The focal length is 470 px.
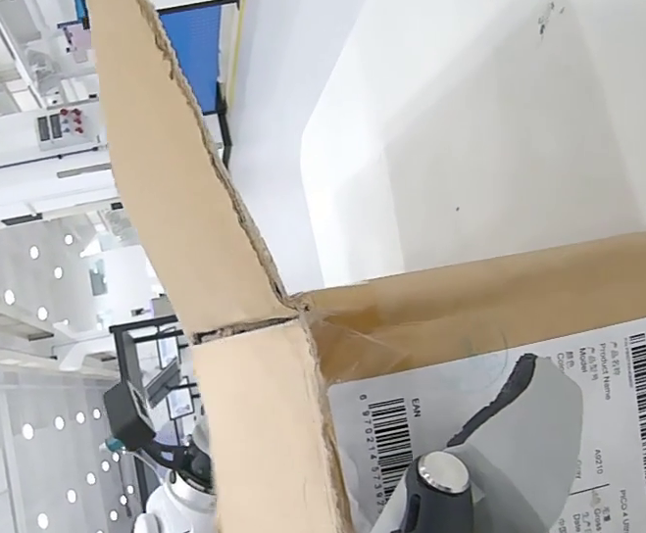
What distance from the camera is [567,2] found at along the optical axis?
231mm

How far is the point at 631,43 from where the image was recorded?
206 millimetres

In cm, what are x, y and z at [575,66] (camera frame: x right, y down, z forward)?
(10.5, -8.4, 23.3)

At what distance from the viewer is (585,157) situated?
236mm

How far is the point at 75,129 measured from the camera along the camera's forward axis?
382.9 cm

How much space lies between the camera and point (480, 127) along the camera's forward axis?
0.299m

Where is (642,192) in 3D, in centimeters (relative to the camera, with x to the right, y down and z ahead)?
(12.2, -2.8, 21.2)

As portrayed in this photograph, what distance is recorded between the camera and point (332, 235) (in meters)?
0.564

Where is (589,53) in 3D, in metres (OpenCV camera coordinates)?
(0.107, -0.086, 0.225)

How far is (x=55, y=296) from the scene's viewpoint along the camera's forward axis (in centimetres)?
580.6

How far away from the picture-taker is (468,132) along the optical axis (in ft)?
1.017

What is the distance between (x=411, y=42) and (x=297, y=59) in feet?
8.000

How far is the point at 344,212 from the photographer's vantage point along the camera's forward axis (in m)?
0.520

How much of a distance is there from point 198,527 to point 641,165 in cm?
43.8

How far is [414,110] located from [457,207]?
0.262 ft

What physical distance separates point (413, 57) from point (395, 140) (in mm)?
60
